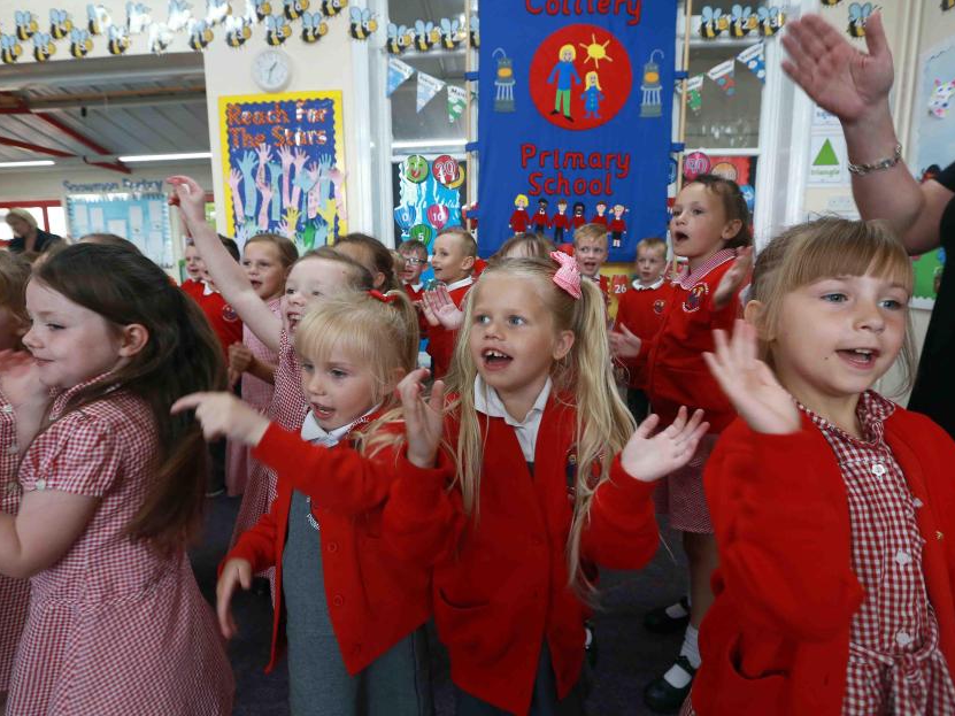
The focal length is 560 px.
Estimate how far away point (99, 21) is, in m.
4.258
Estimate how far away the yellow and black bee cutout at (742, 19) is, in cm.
411.7
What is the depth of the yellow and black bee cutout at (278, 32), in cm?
416.0
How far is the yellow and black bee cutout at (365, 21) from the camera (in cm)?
412.5
